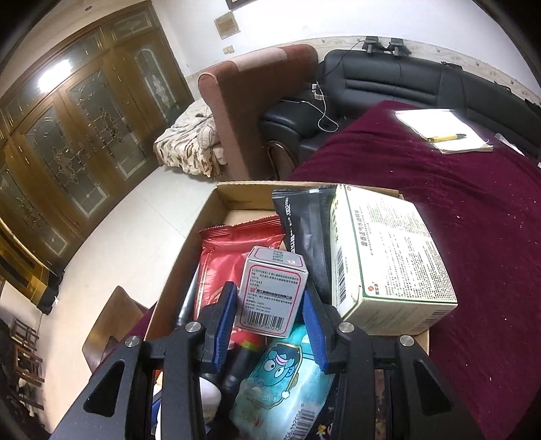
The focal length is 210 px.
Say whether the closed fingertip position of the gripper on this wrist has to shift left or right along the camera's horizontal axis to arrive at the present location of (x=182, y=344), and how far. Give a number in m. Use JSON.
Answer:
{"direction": "left", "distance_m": 0.032}

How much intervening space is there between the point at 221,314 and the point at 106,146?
2933 millimetres

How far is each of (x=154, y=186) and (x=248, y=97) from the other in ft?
5.67

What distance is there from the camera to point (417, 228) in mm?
118

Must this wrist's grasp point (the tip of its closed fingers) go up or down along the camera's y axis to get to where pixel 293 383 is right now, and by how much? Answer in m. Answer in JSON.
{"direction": "down", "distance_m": 0.034}

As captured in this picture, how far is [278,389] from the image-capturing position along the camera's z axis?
0.08 meters

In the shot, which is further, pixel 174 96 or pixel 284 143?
pixel 174 96

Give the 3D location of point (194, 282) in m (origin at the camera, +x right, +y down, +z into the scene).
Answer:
(-0.068, 0.046, 0.185)

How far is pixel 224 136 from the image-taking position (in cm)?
116.7

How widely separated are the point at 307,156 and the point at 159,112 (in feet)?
7.95

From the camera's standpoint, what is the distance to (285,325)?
10.8 centimetres

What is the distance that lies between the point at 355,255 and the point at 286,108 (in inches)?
49.72

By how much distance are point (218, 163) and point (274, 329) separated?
1.47 metres

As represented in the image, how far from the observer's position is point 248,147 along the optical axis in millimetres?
1211

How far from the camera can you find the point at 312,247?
6.05 inches

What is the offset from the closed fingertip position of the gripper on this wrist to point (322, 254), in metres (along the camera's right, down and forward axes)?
(0.039, -0.021, 0.016)

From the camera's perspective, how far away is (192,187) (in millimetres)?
1867

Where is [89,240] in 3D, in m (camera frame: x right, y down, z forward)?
(-2.317, 0.091, 1.975)

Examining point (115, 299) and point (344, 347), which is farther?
point (115, 299)

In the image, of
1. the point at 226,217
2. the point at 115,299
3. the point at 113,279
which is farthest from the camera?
the point at 113,279

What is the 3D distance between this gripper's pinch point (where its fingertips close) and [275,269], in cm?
2.9

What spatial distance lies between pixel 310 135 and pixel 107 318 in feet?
4.32

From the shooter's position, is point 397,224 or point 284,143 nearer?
point 397,224

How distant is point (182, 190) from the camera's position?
74.70 inches

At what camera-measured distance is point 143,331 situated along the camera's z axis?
0.611ft

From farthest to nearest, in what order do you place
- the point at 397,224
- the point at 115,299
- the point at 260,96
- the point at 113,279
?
the point at 113,279
the point at 260,96
the point at 115,299
the point at 397,224

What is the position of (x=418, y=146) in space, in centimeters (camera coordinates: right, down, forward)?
(26.2, -15.1, 26.5)
